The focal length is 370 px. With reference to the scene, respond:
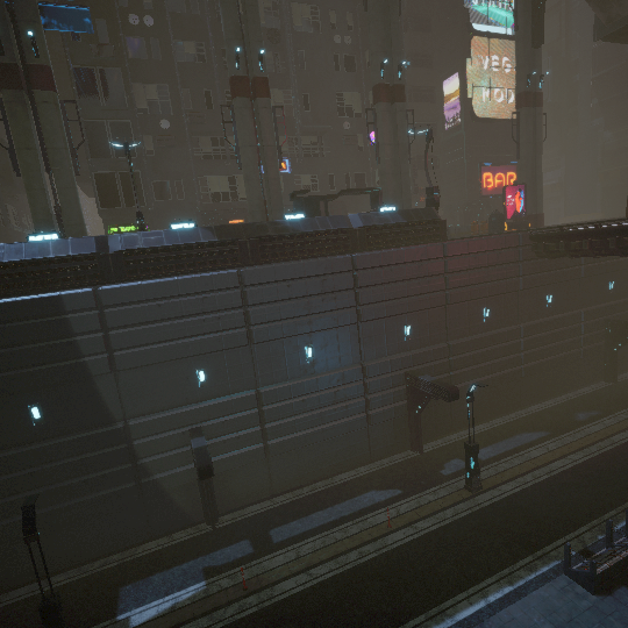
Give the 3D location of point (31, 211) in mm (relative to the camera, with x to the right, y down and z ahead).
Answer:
(-13473, -4902, 17498)

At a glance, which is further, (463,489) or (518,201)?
(518,201)

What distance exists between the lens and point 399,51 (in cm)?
2420

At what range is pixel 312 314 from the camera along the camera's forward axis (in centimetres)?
1902

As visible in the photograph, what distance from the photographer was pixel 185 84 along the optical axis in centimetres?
2569

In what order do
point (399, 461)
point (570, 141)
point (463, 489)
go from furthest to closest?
point (570, 141) > point (399, 461) > point (463, 489)

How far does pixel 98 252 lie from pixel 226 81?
59.4 feet

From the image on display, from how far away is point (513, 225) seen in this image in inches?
1129

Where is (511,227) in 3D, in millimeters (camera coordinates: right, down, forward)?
(14876, -6538, 28706)

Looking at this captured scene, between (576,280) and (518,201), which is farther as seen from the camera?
(518,201)

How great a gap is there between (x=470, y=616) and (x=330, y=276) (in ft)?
47.4

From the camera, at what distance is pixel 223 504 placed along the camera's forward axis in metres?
18.3

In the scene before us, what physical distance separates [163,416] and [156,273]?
21.5 ft

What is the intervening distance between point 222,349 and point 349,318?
6795mm

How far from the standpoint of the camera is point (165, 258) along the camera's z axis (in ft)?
54.7

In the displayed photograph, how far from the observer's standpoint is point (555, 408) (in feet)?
83.8

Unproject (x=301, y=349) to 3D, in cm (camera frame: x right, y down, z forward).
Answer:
(-66, 184, 1914)

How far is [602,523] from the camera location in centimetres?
1541

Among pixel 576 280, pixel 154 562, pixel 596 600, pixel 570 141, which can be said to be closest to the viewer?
pixel 596 600

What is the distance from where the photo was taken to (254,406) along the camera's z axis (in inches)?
717

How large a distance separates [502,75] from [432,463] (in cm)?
3499

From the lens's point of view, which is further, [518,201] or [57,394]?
[518,201]

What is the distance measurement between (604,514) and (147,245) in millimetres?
22715
